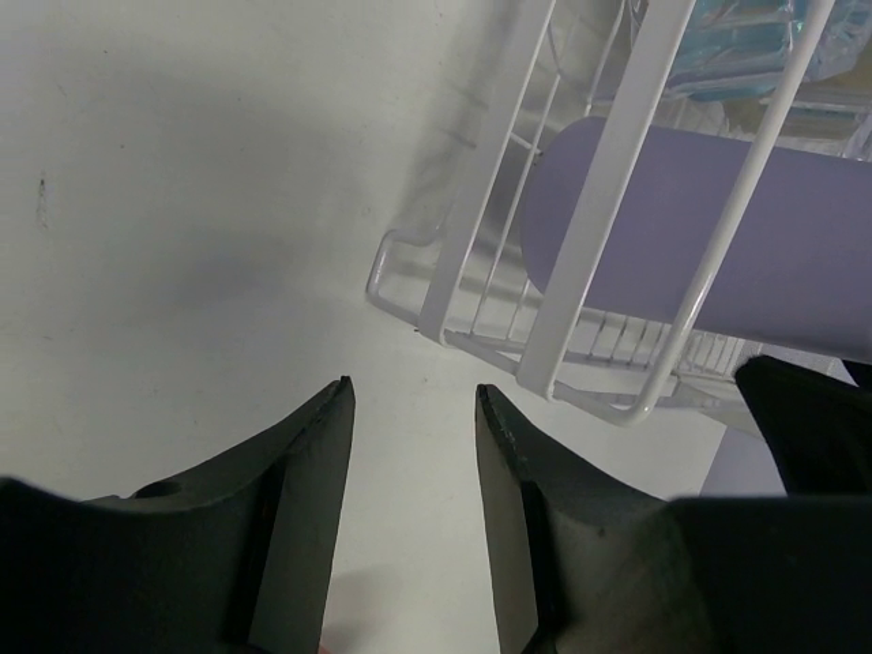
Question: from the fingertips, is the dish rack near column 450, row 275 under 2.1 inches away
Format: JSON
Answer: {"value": false}

